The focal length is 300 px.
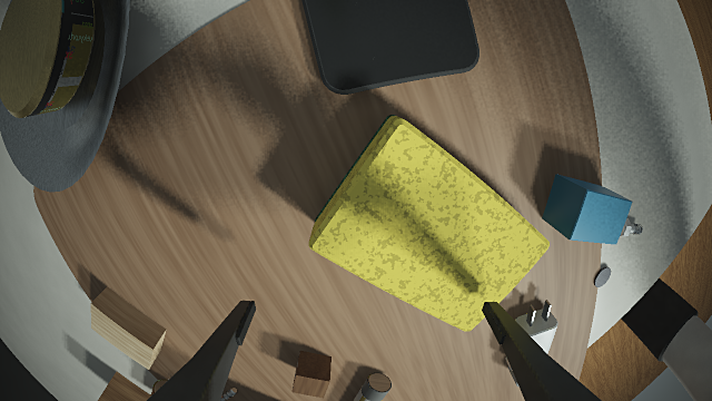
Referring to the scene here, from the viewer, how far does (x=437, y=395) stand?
205mm

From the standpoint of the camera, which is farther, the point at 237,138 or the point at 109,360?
the point at 109,360

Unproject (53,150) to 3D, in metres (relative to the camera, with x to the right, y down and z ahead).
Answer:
(-0.196, -0.032, 0.120)

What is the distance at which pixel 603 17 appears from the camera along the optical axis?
0.109m

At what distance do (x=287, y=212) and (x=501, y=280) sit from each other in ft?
0.367

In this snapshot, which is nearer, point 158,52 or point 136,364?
point 158,52

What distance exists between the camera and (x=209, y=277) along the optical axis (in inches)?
6.32

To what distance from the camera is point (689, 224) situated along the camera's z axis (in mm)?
160

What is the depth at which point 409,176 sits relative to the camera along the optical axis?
113mm

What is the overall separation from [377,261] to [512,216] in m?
0.063

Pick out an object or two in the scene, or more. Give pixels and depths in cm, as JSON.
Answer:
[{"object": "bolt", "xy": [631, 228], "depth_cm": 14.3}, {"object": "coin", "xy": [602, 276], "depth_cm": 16.6}, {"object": "sponge", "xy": [425, 228], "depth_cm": 12.0}, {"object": "cube", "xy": [312, 374], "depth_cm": 16.4}, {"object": "block", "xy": [585, 211], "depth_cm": 11.7}, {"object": "plug", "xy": [539, 325], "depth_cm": 16.1}]

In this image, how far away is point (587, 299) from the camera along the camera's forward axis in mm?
175

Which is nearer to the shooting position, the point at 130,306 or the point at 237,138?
the point at 237,138

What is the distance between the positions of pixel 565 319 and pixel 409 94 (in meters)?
0.207

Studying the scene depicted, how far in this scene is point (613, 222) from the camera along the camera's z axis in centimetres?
12.0

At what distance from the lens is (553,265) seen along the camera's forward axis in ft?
0.531

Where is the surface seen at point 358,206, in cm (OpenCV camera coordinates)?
(0.1, 0.2, 11.7)

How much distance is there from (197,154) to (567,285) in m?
0.249
